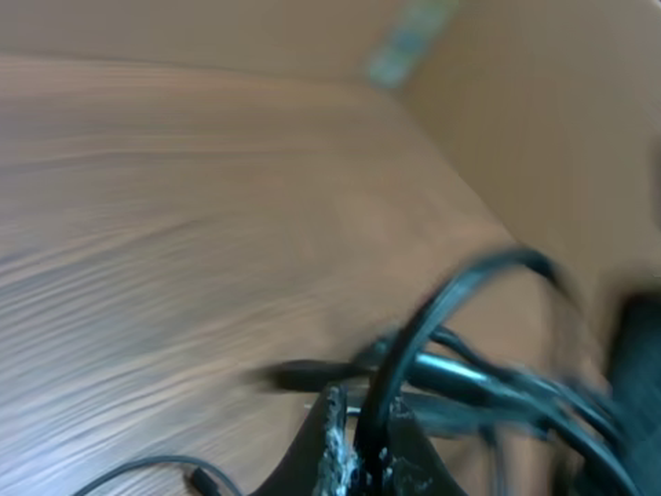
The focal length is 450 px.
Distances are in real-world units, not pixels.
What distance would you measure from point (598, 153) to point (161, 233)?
0.70m

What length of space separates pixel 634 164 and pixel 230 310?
26.96 inches

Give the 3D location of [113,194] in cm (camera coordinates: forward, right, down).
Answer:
(46.4, -21.4, -5.3)

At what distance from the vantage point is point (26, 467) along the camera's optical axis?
30.6cm

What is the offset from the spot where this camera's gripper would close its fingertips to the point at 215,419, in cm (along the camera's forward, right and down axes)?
(28.7, -10.3, 10.9)

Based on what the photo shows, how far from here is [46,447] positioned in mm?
317

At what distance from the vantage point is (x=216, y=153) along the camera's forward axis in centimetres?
57.6

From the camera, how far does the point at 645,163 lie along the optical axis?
2.264ft

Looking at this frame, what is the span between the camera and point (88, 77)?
1.780ft

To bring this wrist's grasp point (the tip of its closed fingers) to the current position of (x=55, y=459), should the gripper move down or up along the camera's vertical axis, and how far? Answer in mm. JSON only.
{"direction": "down", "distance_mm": 108}

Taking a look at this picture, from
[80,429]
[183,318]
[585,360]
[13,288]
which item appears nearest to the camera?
[80,429]

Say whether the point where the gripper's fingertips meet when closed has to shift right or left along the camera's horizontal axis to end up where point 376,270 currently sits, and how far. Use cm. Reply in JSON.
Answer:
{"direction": "right", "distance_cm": 5.5}

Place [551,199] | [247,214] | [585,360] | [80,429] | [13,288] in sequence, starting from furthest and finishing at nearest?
1. [551,199]
2. [585,360]
3. [247,214]
4. [13,288]
5. [80,429]

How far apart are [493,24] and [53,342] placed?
841 millimetres

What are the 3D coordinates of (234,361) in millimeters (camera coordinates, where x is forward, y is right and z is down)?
(422, -87, 105)

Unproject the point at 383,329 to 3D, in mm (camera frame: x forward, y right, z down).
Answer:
(541, 65, 99)

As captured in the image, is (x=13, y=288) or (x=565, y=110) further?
(x=565, y=110)

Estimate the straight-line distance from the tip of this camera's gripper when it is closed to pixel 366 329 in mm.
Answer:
438

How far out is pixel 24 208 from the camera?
1.348ft

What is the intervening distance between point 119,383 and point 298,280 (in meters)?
0.21

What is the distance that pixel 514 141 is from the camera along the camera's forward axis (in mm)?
828

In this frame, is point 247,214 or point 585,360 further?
point 585,360

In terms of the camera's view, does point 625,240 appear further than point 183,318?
Yes

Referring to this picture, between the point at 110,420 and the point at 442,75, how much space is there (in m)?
0.83

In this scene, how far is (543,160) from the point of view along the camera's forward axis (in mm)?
800

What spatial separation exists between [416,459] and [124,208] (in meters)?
0.46

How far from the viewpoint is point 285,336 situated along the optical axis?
46.5 cm
